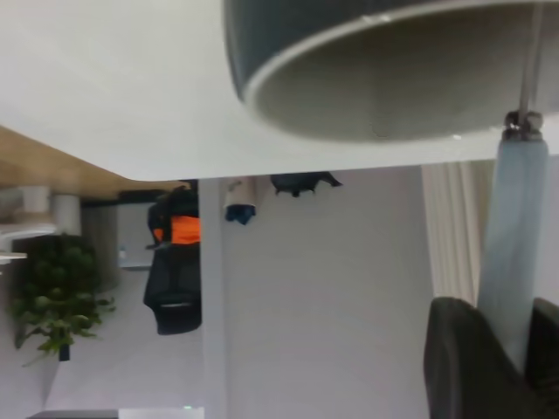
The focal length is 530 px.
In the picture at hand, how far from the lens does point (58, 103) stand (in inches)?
14.44

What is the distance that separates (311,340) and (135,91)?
119.7cm

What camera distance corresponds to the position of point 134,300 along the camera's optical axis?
489.7cm

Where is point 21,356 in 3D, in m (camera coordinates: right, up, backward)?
(-2.290, -1.225, -4.691)

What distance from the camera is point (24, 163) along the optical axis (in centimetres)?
345.9

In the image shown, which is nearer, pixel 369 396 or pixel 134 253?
pixel 369 396

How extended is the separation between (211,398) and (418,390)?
554mm

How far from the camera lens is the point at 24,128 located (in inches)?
16.51

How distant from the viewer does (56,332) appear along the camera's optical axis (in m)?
4.860

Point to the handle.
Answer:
(514,253)

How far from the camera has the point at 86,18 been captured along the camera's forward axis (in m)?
0.257

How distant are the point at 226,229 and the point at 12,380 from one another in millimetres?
3992

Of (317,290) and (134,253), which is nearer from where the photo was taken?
(317,290)

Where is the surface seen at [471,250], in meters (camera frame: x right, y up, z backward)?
(0.384, -0.073, -1.113)

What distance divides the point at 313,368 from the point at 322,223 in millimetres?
394

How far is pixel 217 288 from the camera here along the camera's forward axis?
1502 millimetres

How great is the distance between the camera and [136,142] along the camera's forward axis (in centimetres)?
47.2

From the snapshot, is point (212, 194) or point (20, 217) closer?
point (212, 194)
